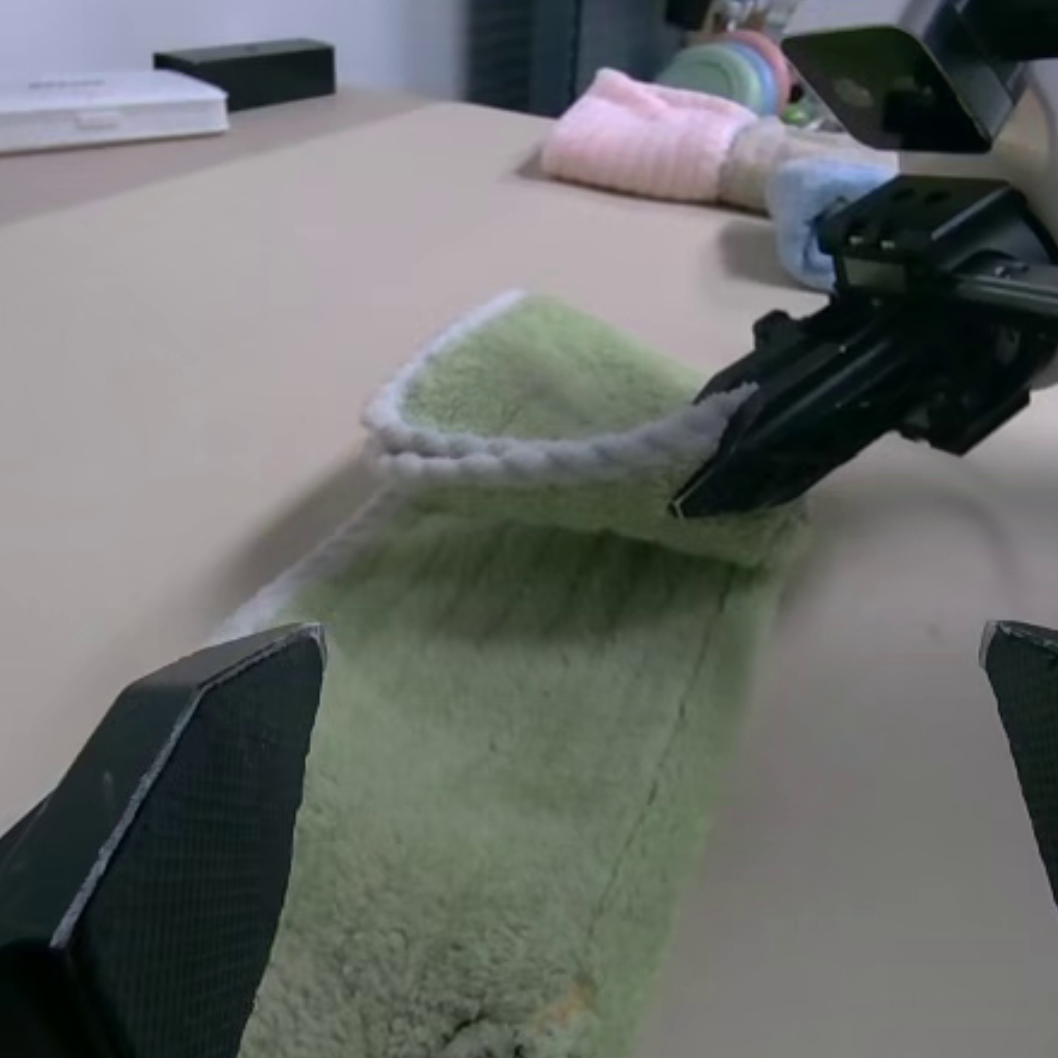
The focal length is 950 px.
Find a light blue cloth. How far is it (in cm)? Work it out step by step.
Position in the image: (816, 186)
Endpoints: (784, 266), (840, 162)
Apparent span = √((840 - 784)² + (266 - 162)²) = 118 px
Physical span ≈ 5.9 cm
Distance from the camera = focal length × physical span / apparent span = 950 × 5.9 / 118 = 47.5 cm
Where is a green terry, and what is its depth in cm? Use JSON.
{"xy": [544, 643], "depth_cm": 22.5}
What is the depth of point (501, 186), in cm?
62.1
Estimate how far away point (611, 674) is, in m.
0.22
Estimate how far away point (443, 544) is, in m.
0.25
